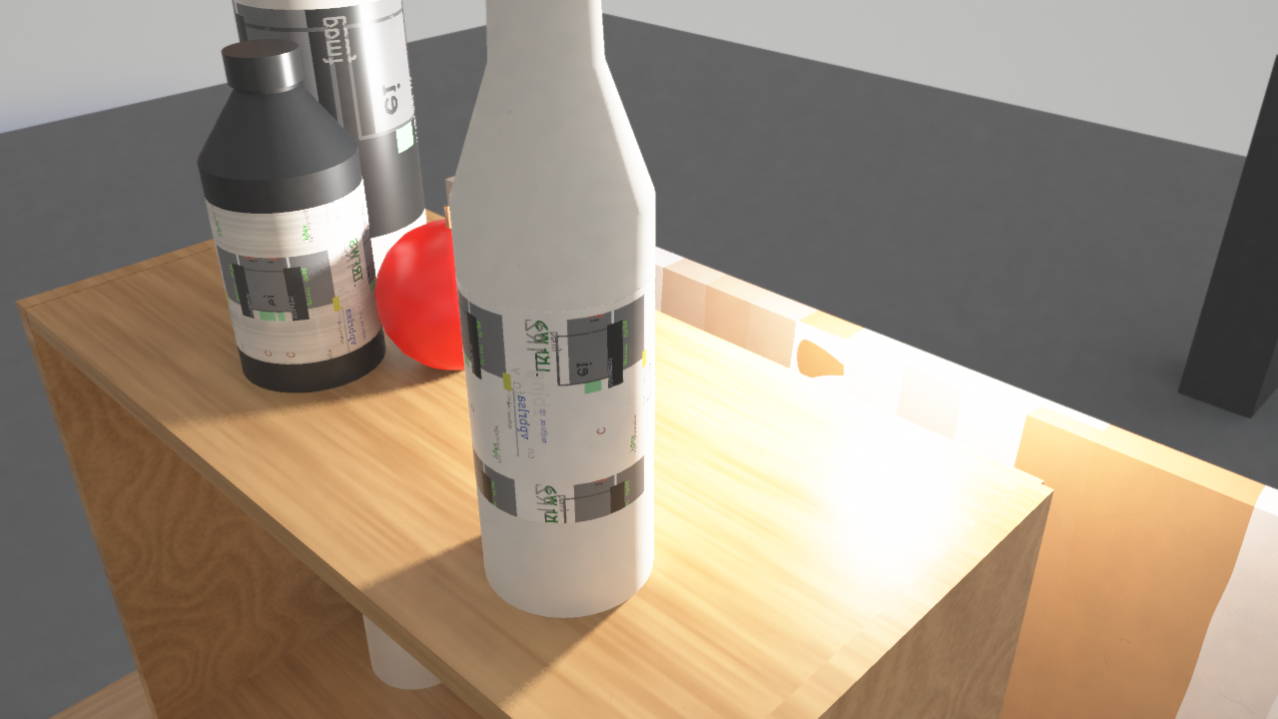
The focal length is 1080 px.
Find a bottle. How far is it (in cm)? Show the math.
Position in the image: (290, 227)
Opposite edges: (253, 40), (327, 389)
Span in pixels = √((327 - 253)² + (389 - 40)²) = 357 px
Actual span ≈ 15.0 cm
Depth = focal length · actual span / span in pixels = 1080 · 15.0 / 357 = 45.4 cm
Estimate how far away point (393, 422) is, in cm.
46.1
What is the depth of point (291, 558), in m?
0.74
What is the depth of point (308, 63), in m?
0.48
